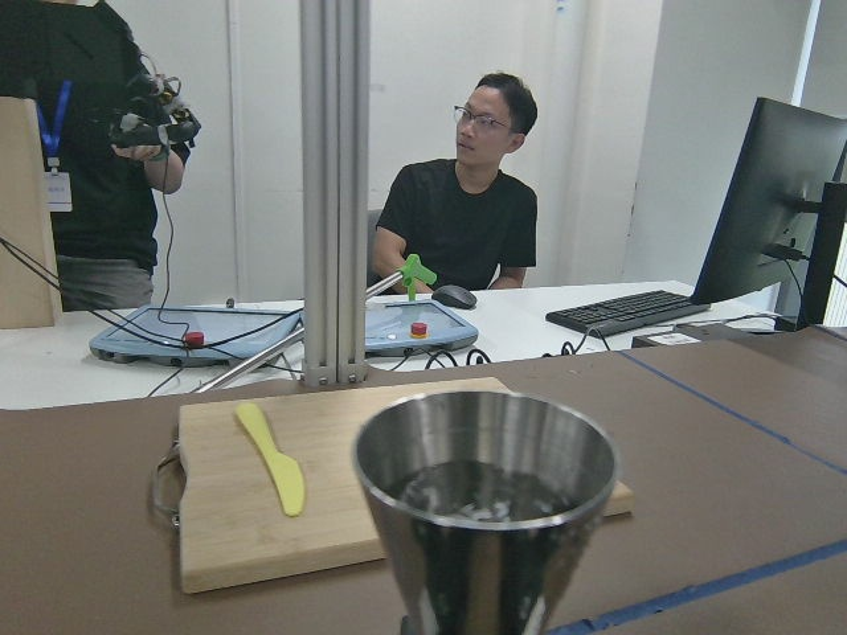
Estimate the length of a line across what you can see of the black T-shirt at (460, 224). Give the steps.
Real span ≈ 46.9 cm
Opposite edges: (380, 218), (535, 230)
Span in pixels = √((535 − 380)² + (230 − 218)²) = 155 px
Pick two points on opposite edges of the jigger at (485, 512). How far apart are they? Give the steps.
Real span ≈ 4.0 cm
Opposite edges: (371, 512), (601, 512)
Span in pixels = 601 − 371 = 230 px
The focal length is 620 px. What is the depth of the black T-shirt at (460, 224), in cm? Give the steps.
Distance = focal length × real span ÷ span in pixels = 620 × 46.9 ÷ 155 = 187.6 cm
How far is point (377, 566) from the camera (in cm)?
40.4
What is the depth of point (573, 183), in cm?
265.4
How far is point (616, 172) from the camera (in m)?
2.447
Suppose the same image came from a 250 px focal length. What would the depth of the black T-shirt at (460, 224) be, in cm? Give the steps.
Distance = focal length × real span ÷ span in pixels = 250 × 46.9 ÷ 155 = 75.6 cm
